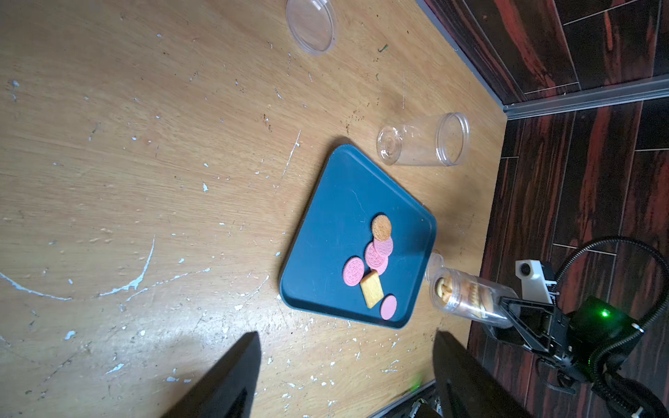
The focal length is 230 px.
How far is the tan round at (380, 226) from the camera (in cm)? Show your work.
Real size ≈ 4.4 cm
Endpoints: (378, 214), (384, 241)
Apparent size = √((384 - 378)² + (241 - 214)²) = 28 px
Depth = focal length · real size / apparent size = 230 · 4.4 / 28 = 36.1 cm
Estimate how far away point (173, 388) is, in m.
0.24
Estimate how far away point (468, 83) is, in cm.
54.3
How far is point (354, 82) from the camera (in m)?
0.34
